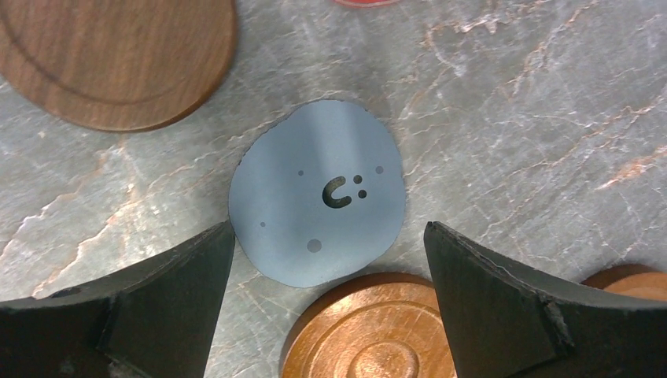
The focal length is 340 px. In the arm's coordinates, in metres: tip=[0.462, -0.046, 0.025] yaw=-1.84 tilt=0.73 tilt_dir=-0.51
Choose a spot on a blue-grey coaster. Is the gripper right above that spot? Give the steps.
Blue-grey coaster: pixel (318, 189)
Going straight down, the gripper lands at: (324, 222)
Gap right in the image: about -0.003 m
Gap up in the image: about 0.016 m
Image right, in the arm's axes = (cos(yaw), sin(yaw)) = (cos(-1.84), sin(-1.84)) = (-0.266, -0.964)
Image up, in the arm's axes = (-sin(yaw), cos(yaw)) = (0.964, -0.266)
Move = gap right * image right + gap up * image up = -0.003 * (-0.266, -0.964) + 0.016 * (0.964, -0.266) = (0.016, -0.001) m
New position = tip + move = (0.462, -0.046) + (0.016, -0.001) = (0.478, -0.047) m
Distance to move = sqrt(0.016^2 + (-0.001)^2) = 0.016 m
Lined up (within 0.02 m)? 0.016 < 0.02, so yes
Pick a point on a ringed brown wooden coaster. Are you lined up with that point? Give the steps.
Ringed brown wooden coaster: pixel (119, 63)
Going straight down, the gripper lands at: (324, 222)
Gap right in the image: about -0.080 m
Gap up in the image: about 0.068 m
Image right, in the arm's axes = (cos(yaw), sin(yaw)) = (cos(-1.84), sin(-1.84)) = (-0.266, -0.964)
Image up, in the arm's axes = (-sin(yaw), cos(yaw)) = (0.964, -0.266)
Move = gap right * image right + gap up * image up = -0.080 * (-0.266, -0.964) + 0.068 * (0.964, -0.266) = (0.087, 0.059) m
New position = tip + move = (0.462, -0.046) + (0.087, 0.059) = (0.549, 0.013) m
Distance to move = sqrt(0.087^2 + 0.059^2) = 0.105 m
Lined up (within 0.02 m)? 0.105 >= 0.02, so no
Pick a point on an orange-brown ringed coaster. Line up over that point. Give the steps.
Orange-brown ringed coaster: pixel (366, 334)
Going straight down, the gripper lands at: (324, 222)
Gap right in the image: about 0.021 m
Gap up in the image: about -0.060 m
Image right, in the arm's axes = (cos(yaw), sin(yaw)) = (cos(-1.84), sin(-1.84)) = (-0.266, -0.964)
Image up, in the arm's axes = (-sin(yaw), cos(yaw)) = (0.964, -0.266)
Move = gap right * image right + gap up * image up = 0.021 * (-0.266, -0.964) + (-0.060) * (0.964, -0.266) = (-0.063, -0.004) m
New position = tip + move = (0.462, -0.046) + (-0.063, -0.004) = (0.399, -0.050) m
Distance to move = sqrt((-0.063)^2 + (-0.004)^2) = 0.063 m
Lined up before moving (within 0.02 m)? 0.063 >= 0.02, so no
